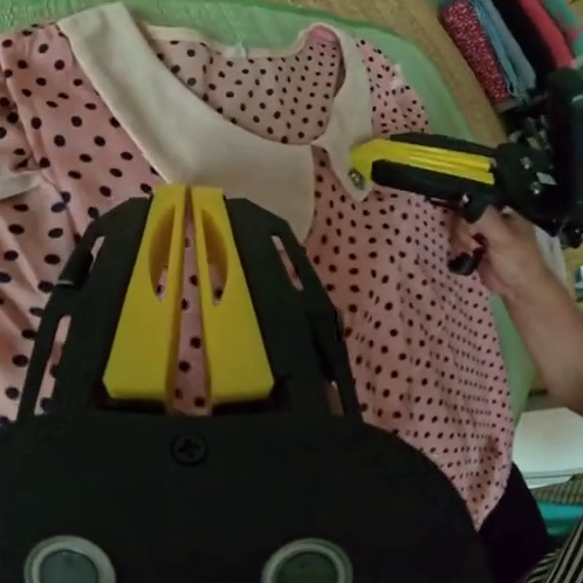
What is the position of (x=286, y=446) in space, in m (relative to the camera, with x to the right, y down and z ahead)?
(0.000, 0.028, 0.059)

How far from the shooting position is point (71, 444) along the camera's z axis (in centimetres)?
4.8

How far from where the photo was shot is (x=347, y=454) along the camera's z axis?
6.0cm

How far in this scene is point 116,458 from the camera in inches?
1.93

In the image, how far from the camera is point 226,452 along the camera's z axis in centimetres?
5.5

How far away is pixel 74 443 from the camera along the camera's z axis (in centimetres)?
4.8

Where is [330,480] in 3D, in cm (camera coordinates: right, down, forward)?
(0.9, 3.4, 5.7)

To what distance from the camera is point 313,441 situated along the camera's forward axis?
0.06 metres

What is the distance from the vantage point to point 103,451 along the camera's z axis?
1.93 inches

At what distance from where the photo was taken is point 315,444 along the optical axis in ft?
0.20

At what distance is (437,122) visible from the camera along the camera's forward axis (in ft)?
1.81
